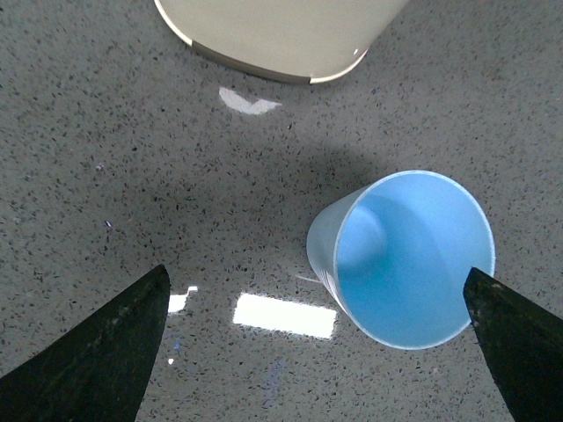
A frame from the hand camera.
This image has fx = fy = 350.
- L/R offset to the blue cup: Right 6 centimetres.
